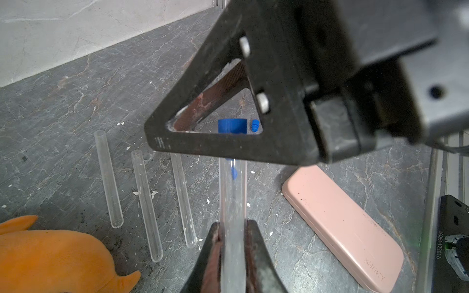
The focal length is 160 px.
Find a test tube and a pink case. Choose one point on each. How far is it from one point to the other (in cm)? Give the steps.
Test tube: pixel (154, 239), depth ≈ 21.5 cm
Pink case: pixel (364, 247), depth ≈ 21.4 cm
Difference in the image plane ≈ 27.5 cm
Depth difference = 21.5 - 21.4 = 0.1 cm
Straight-line distance = √(difference in the image plane² + depth difference²) = √(27.5² + 0.1²) = 27.5 cm
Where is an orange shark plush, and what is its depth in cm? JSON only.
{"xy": [49, 260], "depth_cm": 15.7}
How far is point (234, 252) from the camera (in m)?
0.081
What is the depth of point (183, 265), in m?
0.207
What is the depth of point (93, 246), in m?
0.184
